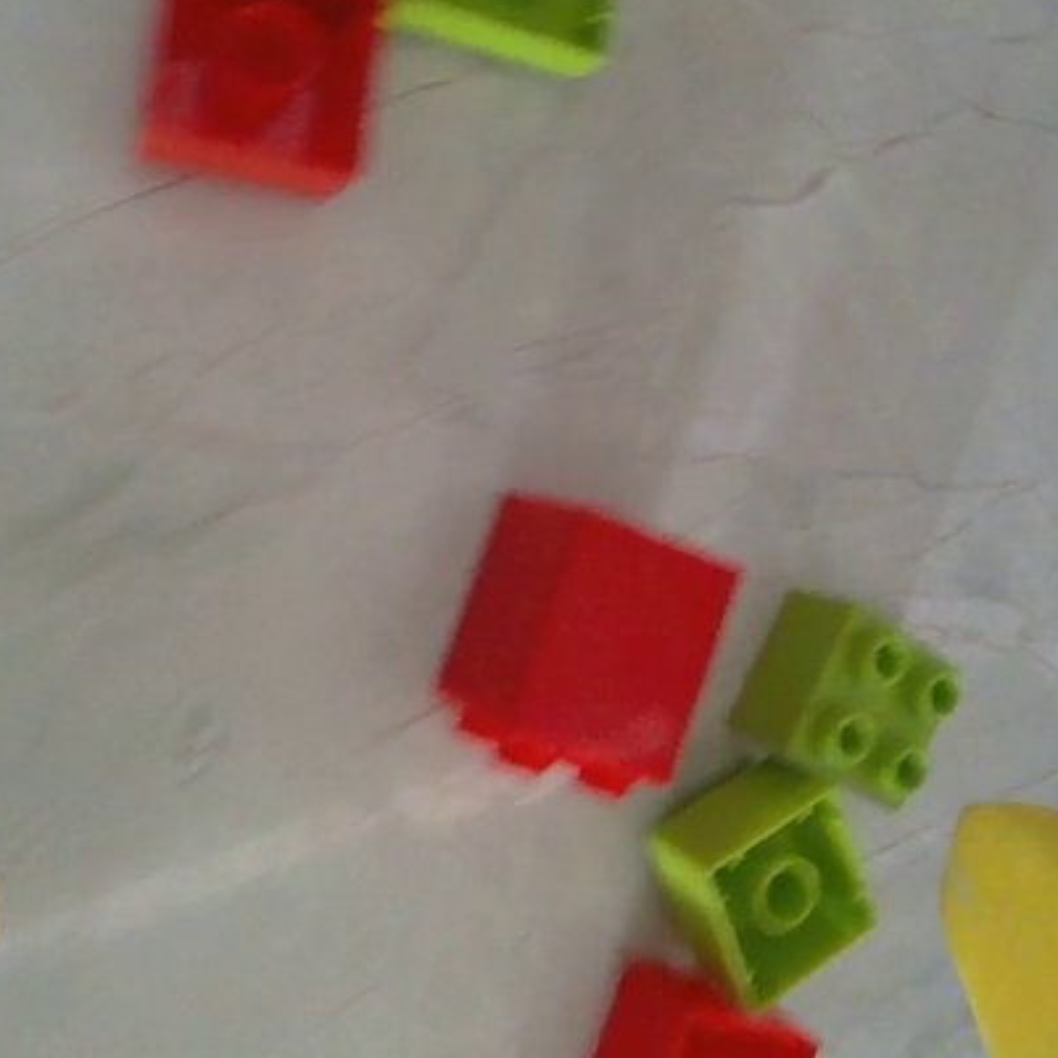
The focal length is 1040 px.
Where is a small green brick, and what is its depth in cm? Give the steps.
Location: (850, 697)
Opposite edges: (761, 654), (930, 735)
Apparent size = √((930 - 761)² + (735 - 654)²) = 187 px
Physical size ≈ 3.5 cm
Depth = focal length · physical size / apparent size = 1040 · 3.5 / 187 = 19.5 cm
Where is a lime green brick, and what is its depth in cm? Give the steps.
Location: (755, 861)
Opposite edges: (715, 788), (821, 964)
Apparent size = √((821 - 715)² + (964 - 788)²) = 205 px
Physical size ≈ 3.6 cm
Depth = focal length · physical size / apparent size = 1040 · 3.6 / 205 = 18.3 cm
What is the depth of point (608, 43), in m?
0.17
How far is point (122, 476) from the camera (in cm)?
16.4
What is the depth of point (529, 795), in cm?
19.2
